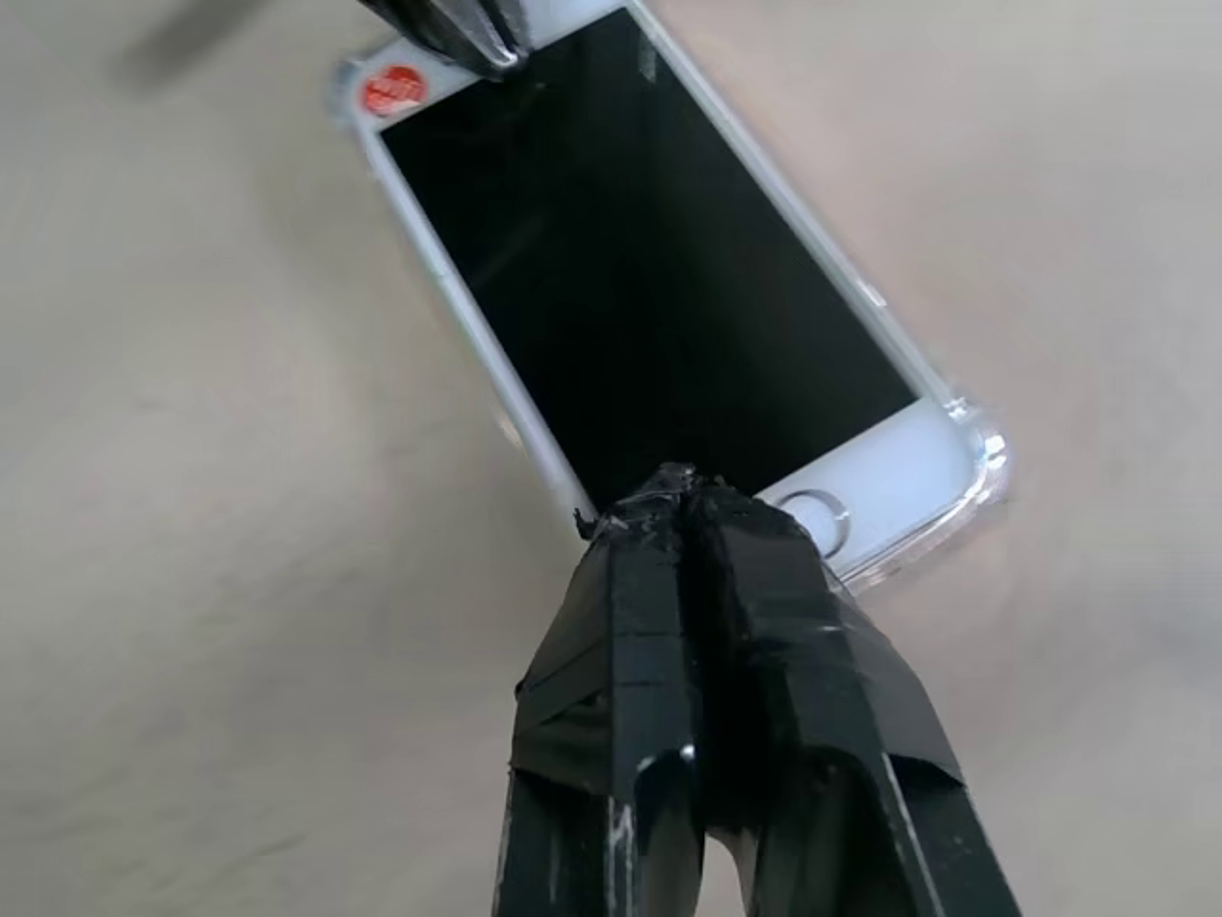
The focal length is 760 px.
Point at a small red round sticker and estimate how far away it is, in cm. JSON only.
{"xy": [396, 90], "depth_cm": 12.7}
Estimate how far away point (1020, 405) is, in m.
0.109
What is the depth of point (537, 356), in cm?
11.3
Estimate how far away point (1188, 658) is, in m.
0.098
